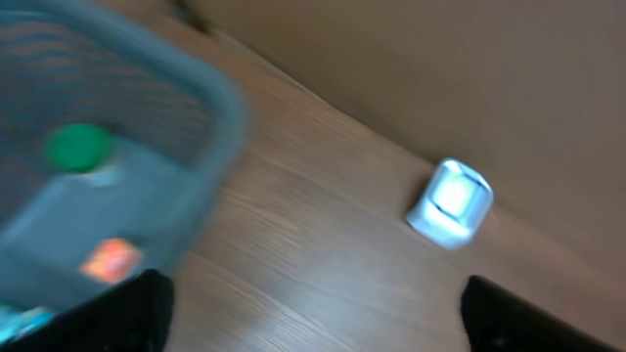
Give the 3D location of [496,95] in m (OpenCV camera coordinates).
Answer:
(0.271, -0.122, 0.469)

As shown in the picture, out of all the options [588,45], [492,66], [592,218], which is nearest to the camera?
[588,45]

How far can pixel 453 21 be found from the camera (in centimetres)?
41.7

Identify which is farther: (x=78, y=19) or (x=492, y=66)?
(x=492, y=66)

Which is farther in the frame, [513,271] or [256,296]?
[513,271]

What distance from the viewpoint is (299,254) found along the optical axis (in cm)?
53.7

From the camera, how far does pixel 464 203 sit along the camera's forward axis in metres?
0.548

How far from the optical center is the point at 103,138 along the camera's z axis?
1.391ft

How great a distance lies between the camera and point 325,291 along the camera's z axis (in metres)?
0.523

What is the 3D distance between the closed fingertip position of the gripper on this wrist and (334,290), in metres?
0.459

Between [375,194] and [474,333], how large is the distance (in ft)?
1.713

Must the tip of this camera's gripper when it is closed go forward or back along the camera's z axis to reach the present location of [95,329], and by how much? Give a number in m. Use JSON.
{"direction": "back", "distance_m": 0.028}

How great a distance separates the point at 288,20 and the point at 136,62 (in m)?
0.315

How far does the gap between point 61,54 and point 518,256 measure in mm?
795

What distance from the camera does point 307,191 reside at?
0.582m

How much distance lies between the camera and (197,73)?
30.5cm

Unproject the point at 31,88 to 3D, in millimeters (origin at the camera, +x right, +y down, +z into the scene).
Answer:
(-336, -106, 374)

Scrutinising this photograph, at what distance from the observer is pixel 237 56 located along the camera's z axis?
662 millimetres

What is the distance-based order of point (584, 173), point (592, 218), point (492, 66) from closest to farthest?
point (492, 66) → point (584, 173) → point (592, 218)

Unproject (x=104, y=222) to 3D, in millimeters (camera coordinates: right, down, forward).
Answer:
(-311, 67, 466)

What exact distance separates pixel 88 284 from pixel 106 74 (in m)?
0.284

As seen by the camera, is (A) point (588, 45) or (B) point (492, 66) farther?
(B) point (492, 66)

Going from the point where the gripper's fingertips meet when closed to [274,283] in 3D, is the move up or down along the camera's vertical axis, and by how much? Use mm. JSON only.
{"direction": "down", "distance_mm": 137}

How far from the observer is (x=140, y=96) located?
387mm

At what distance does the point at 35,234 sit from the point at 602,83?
77.0 centimetres

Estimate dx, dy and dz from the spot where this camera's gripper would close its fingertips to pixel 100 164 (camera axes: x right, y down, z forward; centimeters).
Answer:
(-28.5, -5.0, 32.5)

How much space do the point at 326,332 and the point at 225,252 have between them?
20.5 cm
